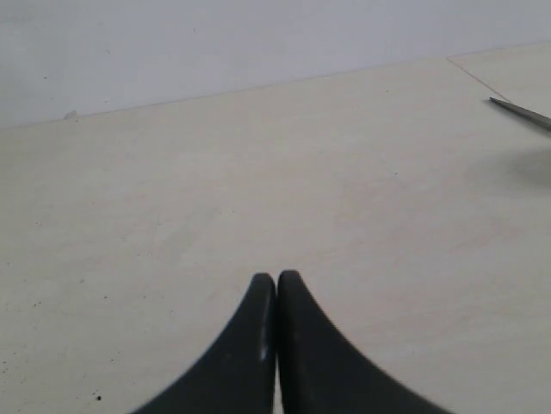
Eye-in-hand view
Depth of the surface at [370, 235] from the viewer in inches? Digits only. 14.7
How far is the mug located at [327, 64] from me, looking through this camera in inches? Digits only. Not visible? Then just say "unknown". unknown
Straight-line distance, the surface at [212, 18] to the surface at [449, 184] in inches? Digits only. 15.9
distance from camera to the table located at [478, 77] in inches? Digits only. Not visible? Then just say "unknown". 25.3
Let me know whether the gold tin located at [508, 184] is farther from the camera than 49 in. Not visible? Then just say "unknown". unknown
